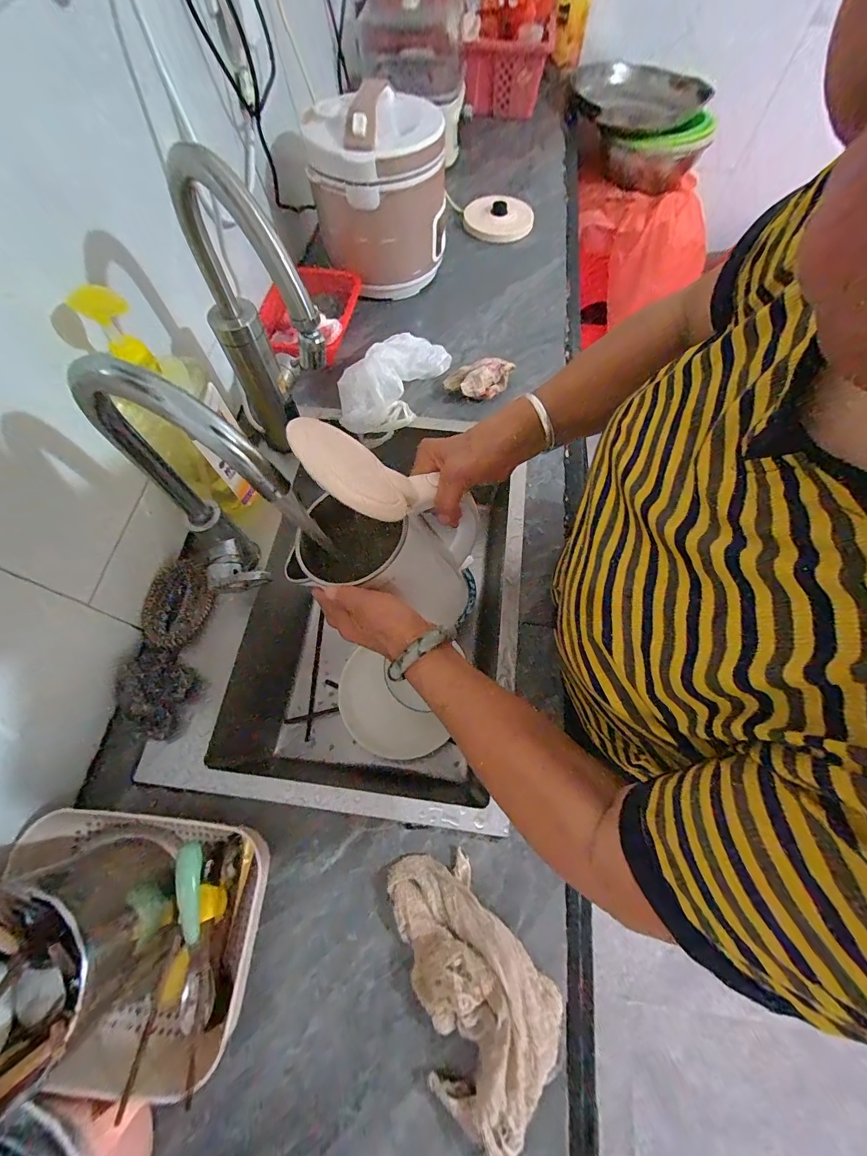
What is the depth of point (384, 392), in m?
0.619
